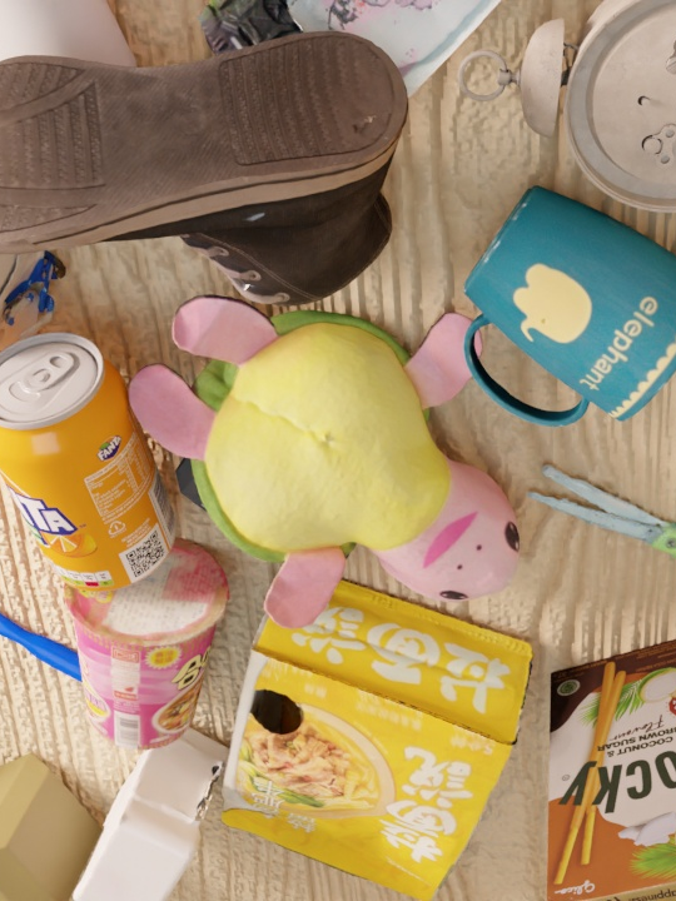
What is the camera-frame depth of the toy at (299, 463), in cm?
62.1
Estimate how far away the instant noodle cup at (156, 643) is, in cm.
71.1
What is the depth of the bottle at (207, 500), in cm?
67.1
